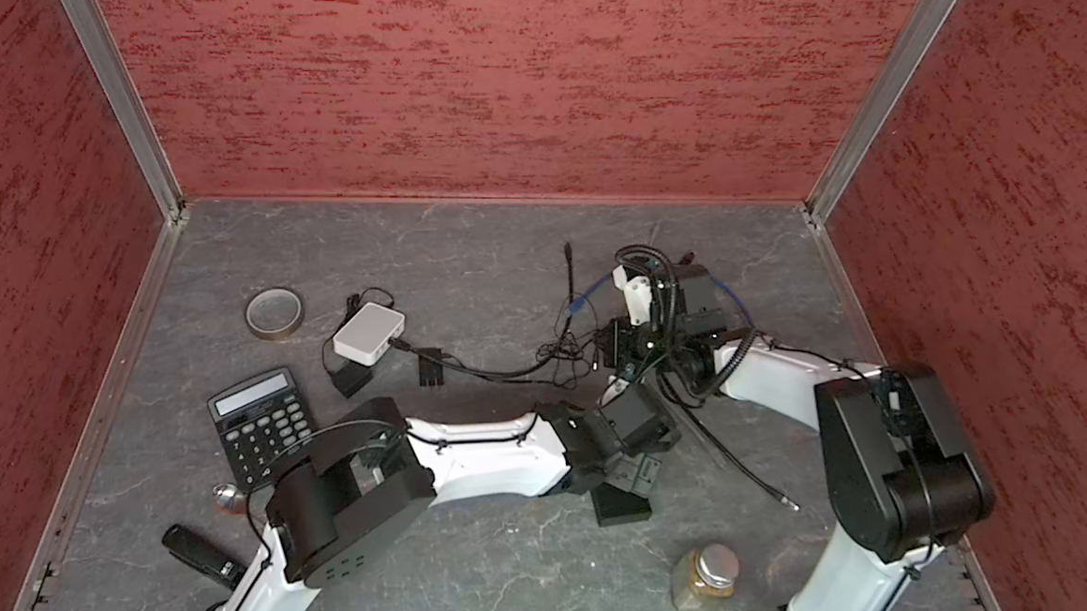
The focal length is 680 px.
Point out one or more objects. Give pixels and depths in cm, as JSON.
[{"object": "black power adapter with cable", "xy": [348, 378], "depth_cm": 98.6}, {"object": "brown tape roll", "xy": [271, 313], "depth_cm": 108.1}]
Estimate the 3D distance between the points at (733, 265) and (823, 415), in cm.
65.5
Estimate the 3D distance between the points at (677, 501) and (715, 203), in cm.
60.2
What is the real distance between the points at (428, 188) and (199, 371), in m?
0.51
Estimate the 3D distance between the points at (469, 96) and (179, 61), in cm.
45.3
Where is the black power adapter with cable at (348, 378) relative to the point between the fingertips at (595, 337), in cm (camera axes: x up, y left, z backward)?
-5.8, 36.0, 0.4
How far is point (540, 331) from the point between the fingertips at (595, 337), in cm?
11.2
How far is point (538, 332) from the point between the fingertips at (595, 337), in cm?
11.5
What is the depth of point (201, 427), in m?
0.95
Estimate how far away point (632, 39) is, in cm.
101.4
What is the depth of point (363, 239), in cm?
118.6
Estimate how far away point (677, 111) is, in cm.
111.7
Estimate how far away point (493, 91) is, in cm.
108.9
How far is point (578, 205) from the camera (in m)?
1.25
